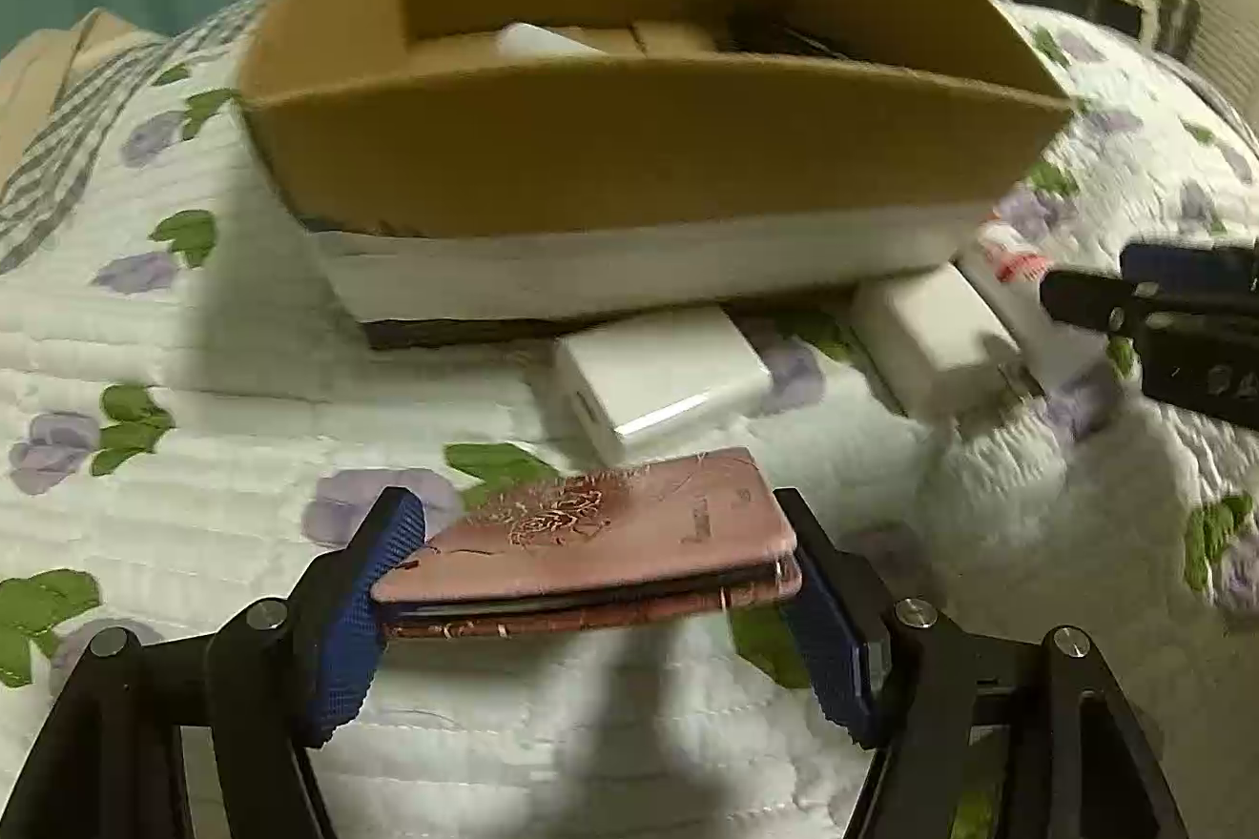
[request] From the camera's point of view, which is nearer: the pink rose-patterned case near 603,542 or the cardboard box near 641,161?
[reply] The closer one is the pink rose-patterned case.
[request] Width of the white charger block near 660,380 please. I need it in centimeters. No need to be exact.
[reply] Around 4 cm across.
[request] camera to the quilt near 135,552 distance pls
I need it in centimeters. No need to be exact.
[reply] The quilt near 135,552 sits about 12 cm away.
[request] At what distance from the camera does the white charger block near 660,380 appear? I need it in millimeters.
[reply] Estimated at 161 mm.
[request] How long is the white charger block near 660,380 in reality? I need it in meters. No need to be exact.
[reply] I'd guess 0.06 m.
